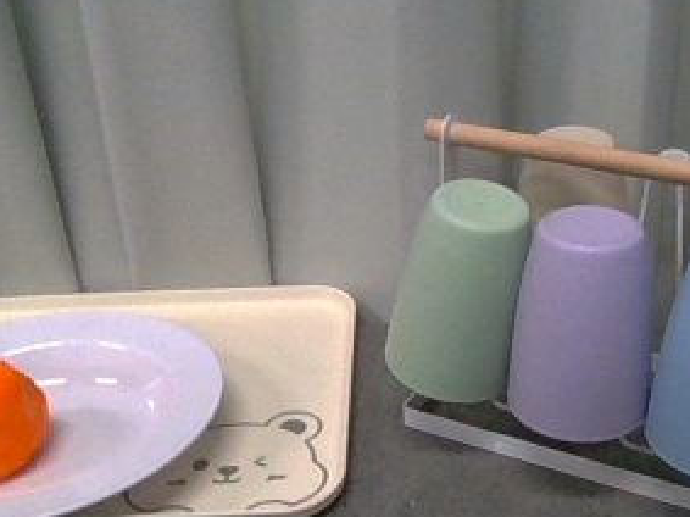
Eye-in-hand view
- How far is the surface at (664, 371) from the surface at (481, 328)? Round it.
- Approximately 10 cm
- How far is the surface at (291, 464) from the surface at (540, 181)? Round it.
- Approximately 23 cm
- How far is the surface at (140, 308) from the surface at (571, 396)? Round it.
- Approximately 39 cm
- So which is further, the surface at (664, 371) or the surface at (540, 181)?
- The surface at (540, 181)
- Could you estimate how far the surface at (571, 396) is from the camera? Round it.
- Approximately 49 cm
